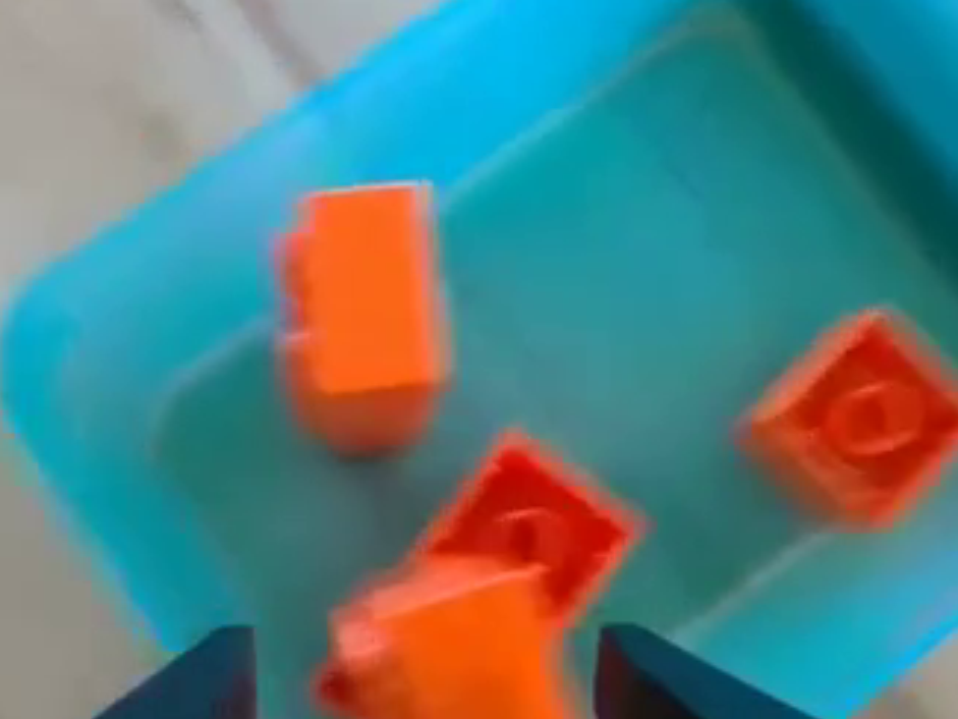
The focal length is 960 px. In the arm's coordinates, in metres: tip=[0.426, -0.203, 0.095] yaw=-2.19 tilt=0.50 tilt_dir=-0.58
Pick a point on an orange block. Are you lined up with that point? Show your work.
Orange block: pixel (868, 419)
Spot straight below the gripper: (425, 657)
Offset right in the image: about 0.091 m
Offset up in the image: about 0.046 m
Image right, in the arm's axes = (cos(yaw), sin(yaw)) = (cos(-2.19), sin(-2.19)) = (-0.580, -0.814)
Image up, in the arm's axes = (-sin(yaw), cos(yaw)) = (0.814, -0.580)
Move = offset right * image right + offset up * image up = 0.091 * (-0.580, -0.814) + 0.046 * (0.814, -0.580) = (-0.015, -0.101) m
Goal = tip + move = (0.426, -0.203) + (-0.015, -0.101) = (0.411, -0.304) m
Length of the move = sqrt((-0.015)^2 + (-0.101)^2) = 0.102 m
Lined up (within 0.02 m)? 0.102 >= 0.02, so no
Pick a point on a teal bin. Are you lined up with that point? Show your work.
Teal bin: pixel (735, 154)
Spot straight below the gripper: (425, 657)
Offset right in the image: about 0.074 m
Offset up in the image: about 0.112 m
Image right, in the arm's axes = (cos(yaw), sin(yaw)) = (cos(-2.19), sin(-2.19)) = (-0.580, -0.814)
Image up, in the arm's axes = (-sin(yaw), cos(yaw)) = (0.814, -0.580)
Move = offset right * image right + offset up * image up = 0.074 * (-0.580, -0.814) + 0.112 * (0.814, -0.580) = (0.048, -0.125) m
Goal = tip + move = (0.426, -0.203) + (0.048, -0.125) = (0.474, -0.328) m
Length of the move = sqrt(0.048^2 + (-0.125)^2) = 0.134 m
Lined up (within 0.02 m)? 0.134 >= 0.02, so no
